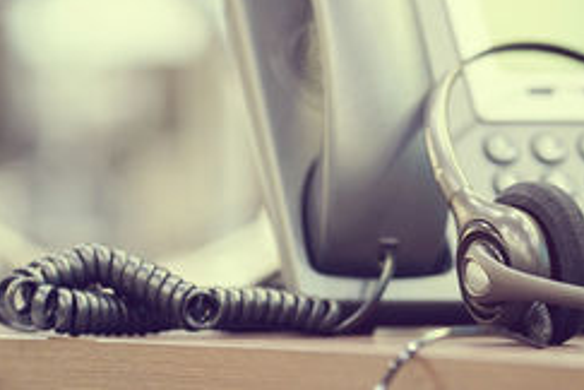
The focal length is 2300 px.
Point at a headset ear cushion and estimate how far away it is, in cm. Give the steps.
Position in the image: (561, 246)
Edges: (541, 186), (582, 328)
Size in the image = √((582 - 541)² + (328 - 186)²) = 148 px
True size ≈ 4.6 cm
Distance from the camera = focal length · true size / size in the image = 2300 · 4.6 / 148 = 71.5 cm
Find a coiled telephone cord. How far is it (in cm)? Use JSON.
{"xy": [142, 304], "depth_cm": 77.4}
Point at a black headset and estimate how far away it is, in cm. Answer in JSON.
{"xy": [563, 256], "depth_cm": 71.7}
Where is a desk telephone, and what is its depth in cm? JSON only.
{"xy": [520, 126], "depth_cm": 86.2}
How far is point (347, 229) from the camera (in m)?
0.818
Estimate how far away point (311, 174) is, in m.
0.848
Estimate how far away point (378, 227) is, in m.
0.820
